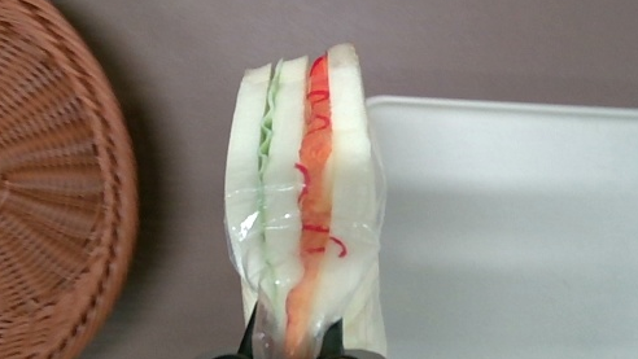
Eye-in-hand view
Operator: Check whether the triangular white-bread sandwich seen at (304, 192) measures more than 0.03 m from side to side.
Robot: Yes
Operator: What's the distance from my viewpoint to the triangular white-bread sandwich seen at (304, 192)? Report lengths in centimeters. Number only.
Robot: 15.2
